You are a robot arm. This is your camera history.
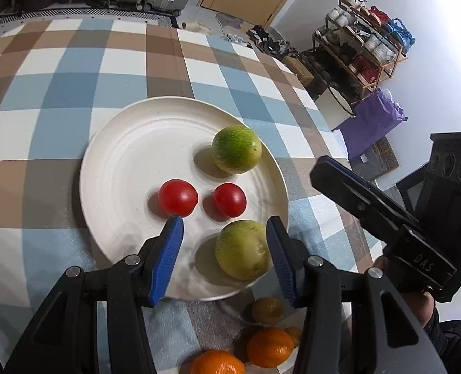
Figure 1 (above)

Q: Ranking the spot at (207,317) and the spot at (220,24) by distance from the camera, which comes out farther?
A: The spot at (220,24)
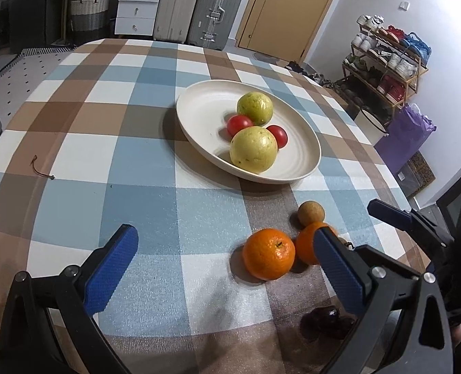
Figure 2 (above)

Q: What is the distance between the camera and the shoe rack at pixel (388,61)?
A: About 0.974 m
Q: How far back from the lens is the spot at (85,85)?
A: About 0.234 m
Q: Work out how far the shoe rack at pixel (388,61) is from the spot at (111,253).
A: About 1.740 m
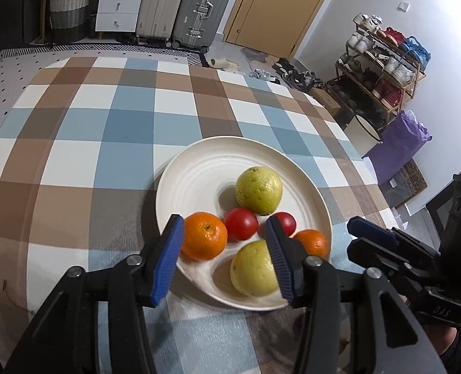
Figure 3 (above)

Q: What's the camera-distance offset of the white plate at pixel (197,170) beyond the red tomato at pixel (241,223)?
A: About 0.039 m
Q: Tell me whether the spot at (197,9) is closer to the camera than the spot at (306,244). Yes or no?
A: No
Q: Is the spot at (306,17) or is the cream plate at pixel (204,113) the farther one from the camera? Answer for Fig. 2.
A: The spot at (306,17)
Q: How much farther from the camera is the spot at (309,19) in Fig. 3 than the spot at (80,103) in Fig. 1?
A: 1.513 m
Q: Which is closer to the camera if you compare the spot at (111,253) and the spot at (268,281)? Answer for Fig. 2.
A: The spot at (111,253)
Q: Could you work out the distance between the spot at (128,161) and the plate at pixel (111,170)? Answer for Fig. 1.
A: About 0.019 m
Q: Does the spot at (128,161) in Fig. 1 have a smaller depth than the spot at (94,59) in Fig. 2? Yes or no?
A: Yes
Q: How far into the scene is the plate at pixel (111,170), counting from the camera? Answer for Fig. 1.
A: About 0.158 m
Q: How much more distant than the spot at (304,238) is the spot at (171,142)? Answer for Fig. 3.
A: About 0.051 m
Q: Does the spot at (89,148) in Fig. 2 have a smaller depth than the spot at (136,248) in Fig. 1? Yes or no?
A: No
